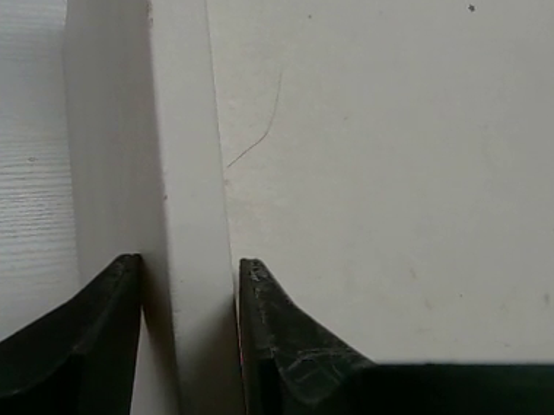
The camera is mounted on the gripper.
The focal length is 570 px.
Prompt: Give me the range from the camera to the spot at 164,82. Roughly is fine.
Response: 12 cm.

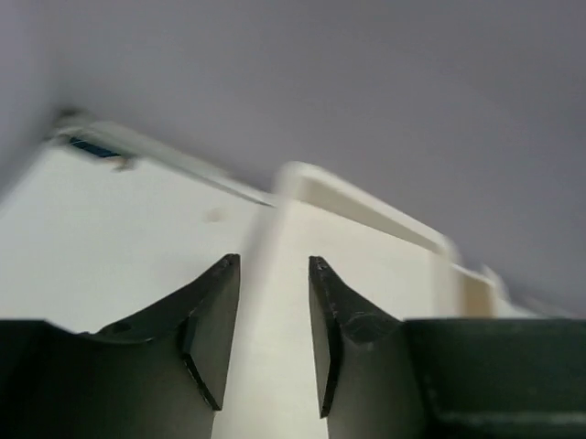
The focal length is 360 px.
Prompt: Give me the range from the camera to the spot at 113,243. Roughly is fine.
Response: 51 cm.

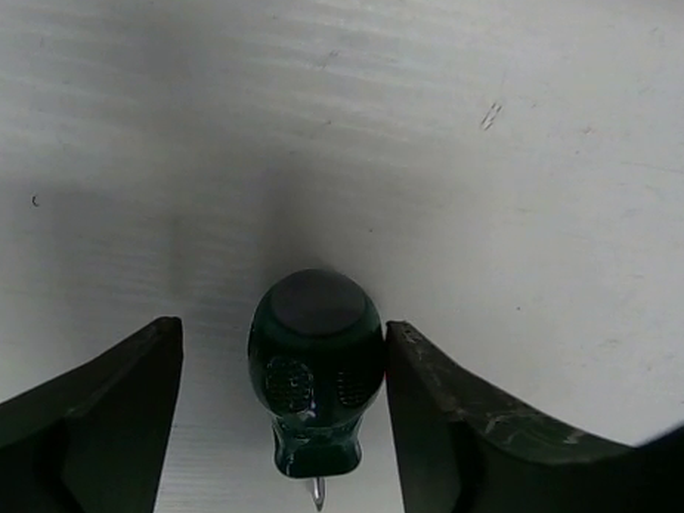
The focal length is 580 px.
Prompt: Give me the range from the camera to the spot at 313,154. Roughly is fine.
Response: 14 cm.

